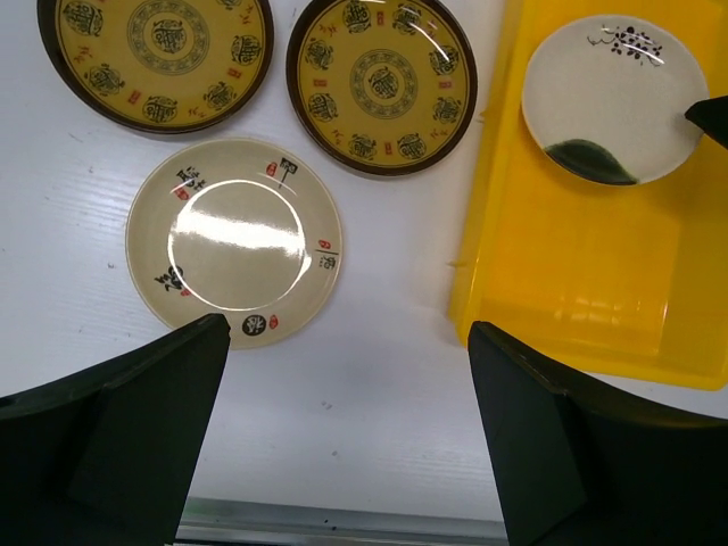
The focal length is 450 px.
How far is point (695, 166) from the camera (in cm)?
41.4
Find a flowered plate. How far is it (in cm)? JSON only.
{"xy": [233, 228], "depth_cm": 33.4}
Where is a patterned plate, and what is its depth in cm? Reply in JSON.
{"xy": [382, 79], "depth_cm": 35.3}
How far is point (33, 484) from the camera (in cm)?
6.4
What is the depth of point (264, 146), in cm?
32.8
